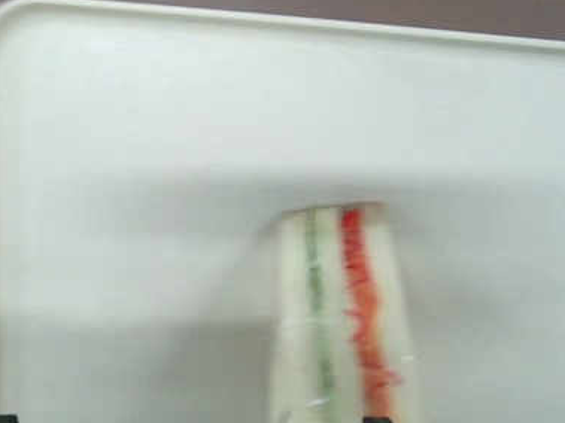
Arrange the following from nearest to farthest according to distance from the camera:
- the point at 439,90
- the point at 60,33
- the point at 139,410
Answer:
the point at 60,33 < the point at 439,90 < the point at 139,410

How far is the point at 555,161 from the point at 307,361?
15.8 cm

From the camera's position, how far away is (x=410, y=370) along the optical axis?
0.235 metres

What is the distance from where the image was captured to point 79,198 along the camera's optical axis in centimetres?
27.2

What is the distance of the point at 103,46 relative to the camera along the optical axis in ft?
0.850

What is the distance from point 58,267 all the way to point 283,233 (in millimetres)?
113

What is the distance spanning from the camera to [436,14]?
0.889ft

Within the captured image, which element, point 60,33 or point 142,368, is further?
point 142,368

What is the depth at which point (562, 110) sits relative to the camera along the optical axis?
285 mm

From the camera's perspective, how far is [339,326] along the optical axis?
24.1 centimetres

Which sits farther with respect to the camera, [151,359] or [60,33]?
[151,359]

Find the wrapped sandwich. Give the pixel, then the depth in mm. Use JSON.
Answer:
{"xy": [312, 338], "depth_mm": 239}

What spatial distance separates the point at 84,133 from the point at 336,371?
6.16 inches

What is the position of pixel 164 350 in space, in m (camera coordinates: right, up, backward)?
(-0.061, -0.072, -0.293)

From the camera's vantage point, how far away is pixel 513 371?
1.021 ft

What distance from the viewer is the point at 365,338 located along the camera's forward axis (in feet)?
0.780

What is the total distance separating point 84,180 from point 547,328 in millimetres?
247

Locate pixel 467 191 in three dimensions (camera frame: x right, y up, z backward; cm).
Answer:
(8.9, 0.9, -28.9)
